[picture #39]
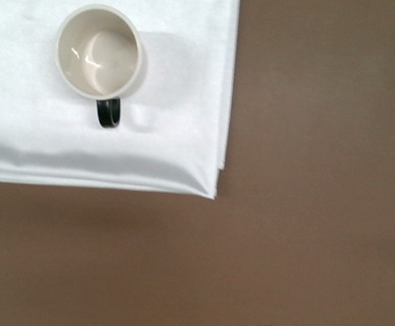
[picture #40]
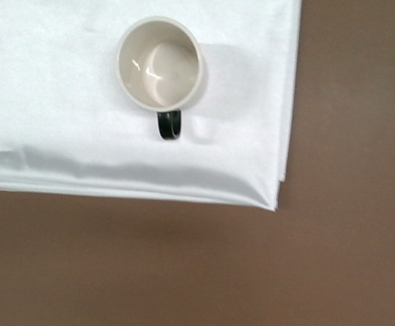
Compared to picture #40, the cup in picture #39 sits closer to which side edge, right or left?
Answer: left
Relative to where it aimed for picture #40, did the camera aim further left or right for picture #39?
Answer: right
